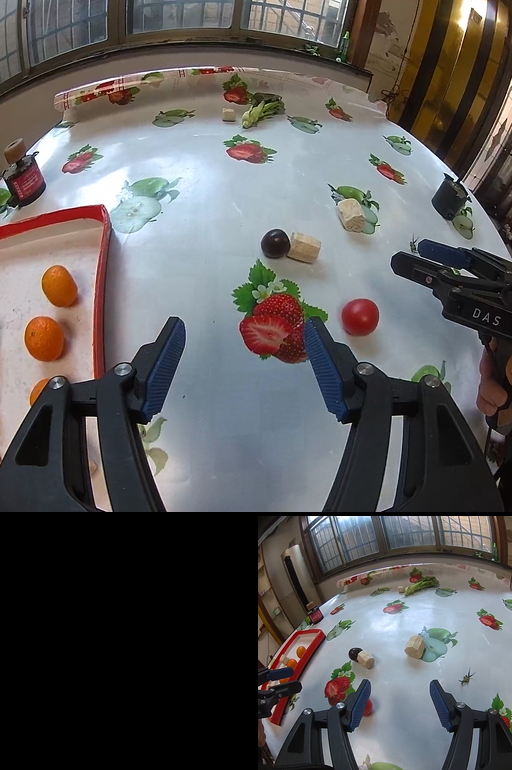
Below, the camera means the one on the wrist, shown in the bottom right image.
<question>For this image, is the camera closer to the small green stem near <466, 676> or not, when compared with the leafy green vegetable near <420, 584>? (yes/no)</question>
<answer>Yes</answer>
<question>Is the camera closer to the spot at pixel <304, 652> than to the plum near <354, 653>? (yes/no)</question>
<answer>No</answer>
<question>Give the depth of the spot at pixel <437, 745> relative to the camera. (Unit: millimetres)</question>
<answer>Approximately 94 mm.</answer>
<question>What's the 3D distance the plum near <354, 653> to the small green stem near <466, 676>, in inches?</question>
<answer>That's roughly 7.5 in.</answer>
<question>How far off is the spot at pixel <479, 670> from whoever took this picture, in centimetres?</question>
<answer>Depth: 14.3 cm.</answer>
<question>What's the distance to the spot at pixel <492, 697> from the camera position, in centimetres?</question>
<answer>Estimated at 10.6 cm.</answer>
